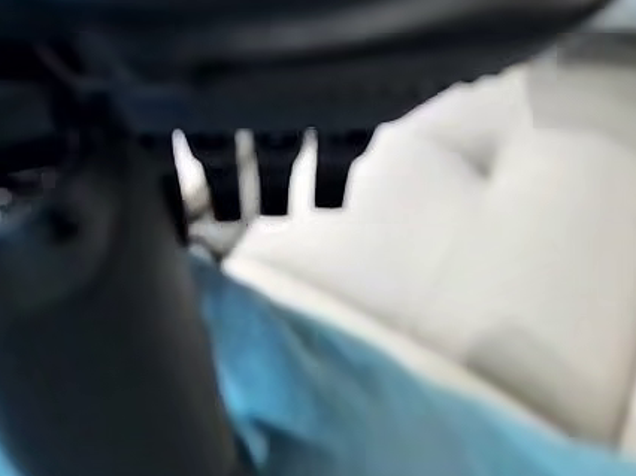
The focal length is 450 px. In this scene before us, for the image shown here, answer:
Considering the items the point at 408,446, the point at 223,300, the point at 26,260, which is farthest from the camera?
the point at 408,446

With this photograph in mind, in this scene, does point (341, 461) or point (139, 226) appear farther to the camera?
point (341, 461)

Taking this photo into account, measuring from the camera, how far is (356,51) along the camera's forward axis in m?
0.050

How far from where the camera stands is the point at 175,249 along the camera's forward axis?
68 millimetres

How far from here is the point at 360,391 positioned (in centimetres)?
11.7

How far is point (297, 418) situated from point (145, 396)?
4.8 cm

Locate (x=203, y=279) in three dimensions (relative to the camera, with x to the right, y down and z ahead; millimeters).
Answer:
(-24, 9, 92)

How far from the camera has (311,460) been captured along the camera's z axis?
0.354 ft

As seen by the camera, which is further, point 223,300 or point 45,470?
point 223,300

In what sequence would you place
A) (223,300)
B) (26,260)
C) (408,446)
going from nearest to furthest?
(26,260), (223,300), (408,446)

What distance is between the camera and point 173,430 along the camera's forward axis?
0.071 meters

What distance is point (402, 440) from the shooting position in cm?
11.8

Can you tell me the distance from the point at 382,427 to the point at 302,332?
0.103 ft

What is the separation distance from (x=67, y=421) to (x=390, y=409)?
0.080 metres

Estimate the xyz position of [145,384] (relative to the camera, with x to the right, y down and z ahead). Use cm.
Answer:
(-2.5, 2.1, 6.4)

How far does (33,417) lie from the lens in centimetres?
6.0

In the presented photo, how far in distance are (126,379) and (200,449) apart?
0.023 meters

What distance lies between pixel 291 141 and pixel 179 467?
0.062 m

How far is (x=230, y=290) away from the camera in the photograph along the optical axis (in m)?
0.095

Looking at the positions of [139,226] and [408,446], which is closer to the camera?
[139,226]

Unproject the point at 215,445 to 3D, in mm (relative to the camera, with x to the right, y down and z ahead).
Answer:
(-18, 37, 80)

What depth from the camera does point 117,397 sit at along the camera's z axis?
6.3 cm

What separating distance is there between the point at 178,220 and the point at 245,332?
3.0 centimetres
